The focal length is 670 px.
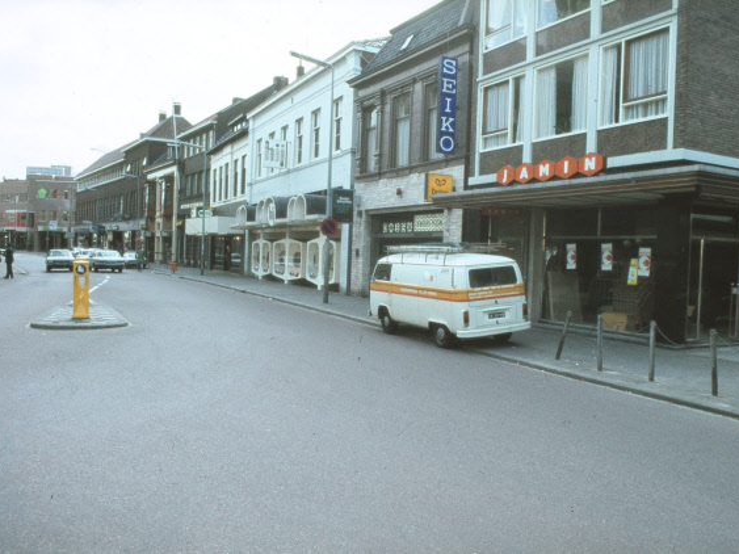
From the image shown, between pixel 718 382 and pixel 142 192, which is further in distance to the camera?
pixel 142 192

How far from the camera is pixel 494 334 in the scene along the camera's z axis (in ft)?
42.2

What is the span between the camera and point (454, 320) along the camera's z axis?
12.7m

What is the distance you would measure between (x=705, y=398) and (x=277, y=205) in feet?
81.7

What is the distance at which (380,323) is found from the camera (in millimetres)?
16967

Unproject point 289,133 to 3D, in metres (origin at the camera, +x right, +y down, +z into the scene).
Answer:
(-3.99, -7.17, 33.69)

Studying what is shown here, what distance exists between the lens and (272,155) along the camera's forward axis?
34075 millimetres

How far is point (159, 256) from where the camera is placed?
2512 inches

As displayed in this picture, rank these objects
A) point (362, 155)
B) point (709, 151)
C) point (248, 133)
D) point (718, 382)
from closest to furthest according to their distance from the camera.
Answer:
point (718, 382) → point (709, 151) → point (362, 155) → point (248, 133)

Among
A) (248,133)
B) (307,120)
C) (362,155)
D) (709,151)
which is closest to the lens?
(709,151)

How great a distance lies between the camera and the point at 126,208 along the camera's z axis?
7499 cm

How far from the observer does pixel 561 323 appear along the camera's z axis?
16.7 metres

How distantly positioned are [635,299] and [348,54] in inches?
670

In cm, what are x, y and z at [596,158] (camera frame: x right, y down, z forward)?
(476, -249, 1409)

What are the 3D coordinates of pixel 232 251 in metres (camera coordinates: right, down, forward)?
(-8.81, -1.65, 43.61)

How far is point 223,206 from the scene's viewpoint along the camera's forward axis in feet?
151

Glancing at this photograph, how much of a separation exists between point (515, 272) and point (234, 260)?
105 ft

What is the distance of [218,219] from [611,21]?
32477 mm

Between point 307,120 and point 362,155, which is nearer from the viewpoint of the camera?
point 362,155

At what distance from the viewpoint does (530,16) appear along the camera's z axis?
55.1ft

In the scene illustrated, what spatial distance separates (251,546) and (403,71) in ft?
69.3

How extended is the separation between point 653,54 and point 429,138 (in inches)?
351

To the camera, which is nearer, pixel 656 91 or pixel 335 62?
pixel 656 91
